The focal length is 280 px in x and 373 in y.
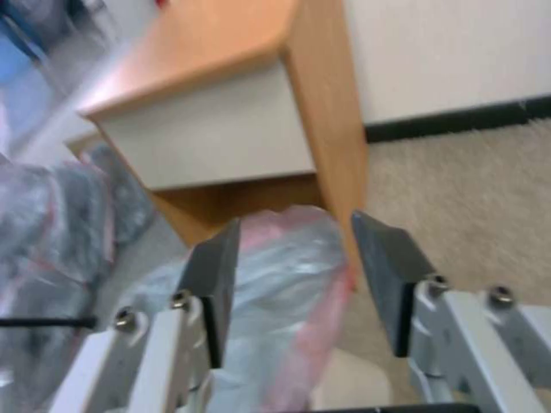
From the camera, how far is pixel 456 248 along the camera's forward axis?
591 mm

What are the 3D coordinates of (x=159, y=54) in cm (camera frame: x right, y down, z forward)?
(-19.3, -18.9, 45.7)

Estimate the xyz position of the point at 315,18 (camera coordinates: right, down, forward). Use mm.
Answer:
(58, -213, 417)

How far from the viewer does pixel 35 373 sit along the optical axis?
75.1 cm

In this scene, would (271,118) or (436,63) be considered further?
(436,63)

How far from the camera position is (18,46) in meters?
3.682

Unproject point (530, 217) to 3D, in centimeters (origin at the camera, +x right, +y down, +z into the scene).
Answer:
(51.8, 1.5, 56.6)

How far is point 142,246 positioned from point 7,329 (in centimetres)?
36.4

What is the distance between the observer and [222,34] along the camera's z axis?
387mm

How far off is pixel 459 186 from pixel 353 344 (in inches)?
15.07

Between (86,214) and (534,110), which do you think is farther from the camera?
(86,214)

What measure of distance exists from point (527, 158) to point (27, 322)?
1.229m

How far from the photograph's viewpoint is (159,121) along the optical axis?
17.58 inches

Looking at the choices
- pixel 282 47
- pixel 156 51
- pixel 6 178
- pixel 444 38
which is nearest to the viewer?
pixel 282 47

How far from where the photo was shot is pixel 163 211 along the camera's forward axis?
2.029 feet

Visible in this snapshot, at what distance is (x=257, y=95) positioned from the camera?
37.5 cm

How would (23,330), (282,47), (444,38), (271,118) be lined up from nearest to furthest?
(282,47) → (271,118) → (444,38) → (23,330)

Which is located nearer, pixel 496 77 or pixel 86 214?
pixel 496 77

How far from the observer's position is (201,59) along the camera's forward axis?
36.8 centimetres

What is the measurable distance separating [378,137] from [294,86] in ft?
1.790

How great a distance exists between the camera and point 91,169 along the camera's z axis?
894 millimetres

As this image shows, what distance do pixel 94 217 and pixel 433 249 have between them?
968mm

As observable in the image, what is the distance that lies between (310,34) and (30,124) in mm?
3410
